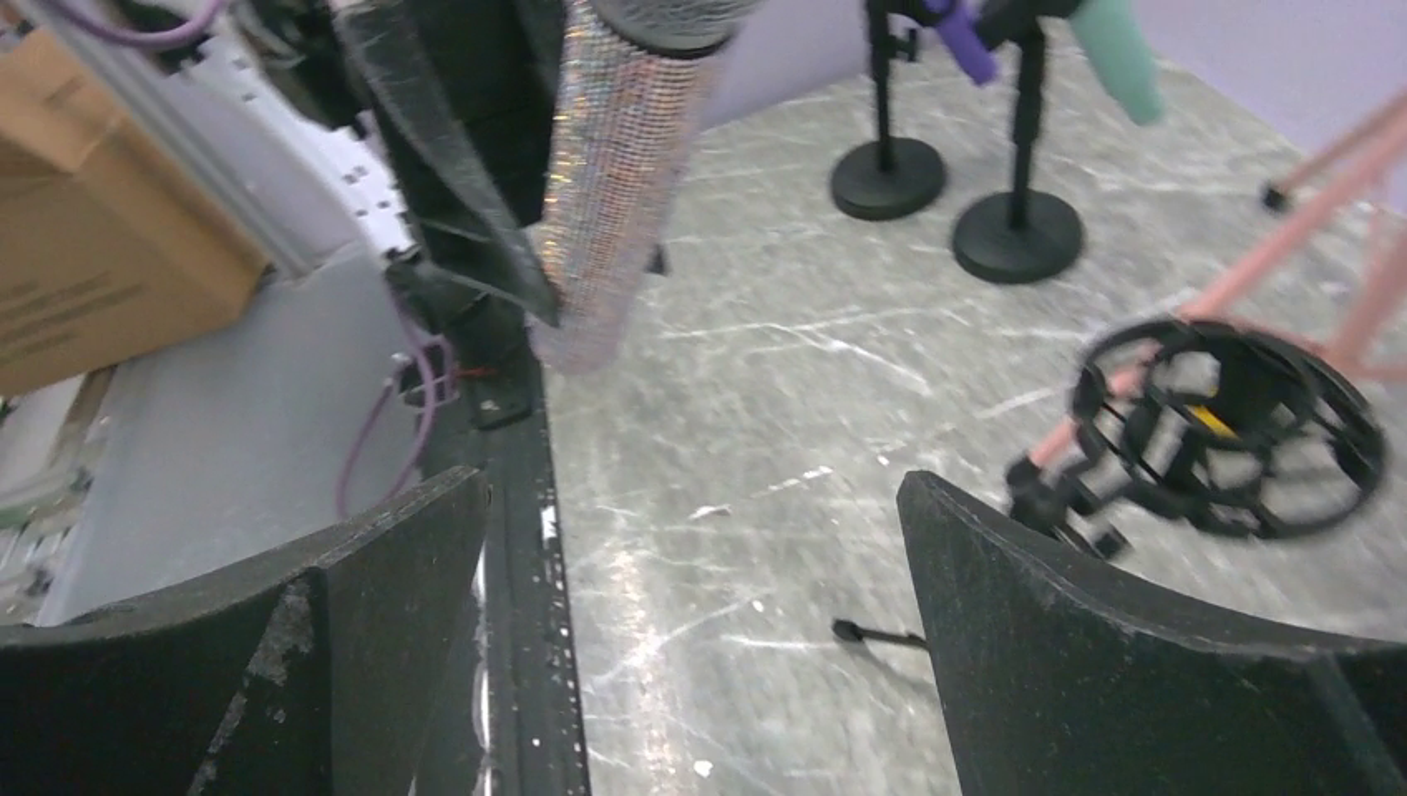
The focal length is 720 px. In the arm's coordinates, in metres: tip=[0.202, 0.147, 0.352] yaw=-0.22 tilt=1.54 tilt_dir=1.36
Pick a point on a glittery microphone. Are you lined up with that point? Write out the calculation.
Glittery microphone: at (642, 42)
Going straight down, the gripper lands at: (854, 790)
Gap right in the picture ~ 0.002 m
Gap up in the picture ~ 0.081 m
Picture right, in the arm's axes = (cos(yaw), sin(yaw)) = (cos(-0.22), sin(-0.22)) = (0.976, -0.218)
Picture up, in the arm's axes = (-sin(yaw), cos(yaw)) = (0.218, 0.976)
Move = gap right * picture right + gap up * picture up = 0.002 * (0.976, -0.218) + 0.081 * (0.218, 0.976) = (0.020, 0.079) m
New position = tip + move = (0.202, 0.147) + (0.020, 0.079) = (0.222, 0.226) m
Distance to move = sqrt(0.020**2 + 0.079**2) = 0.081 m
Lined up (within 0.02 m)? 0.081 >= 0.02, so no
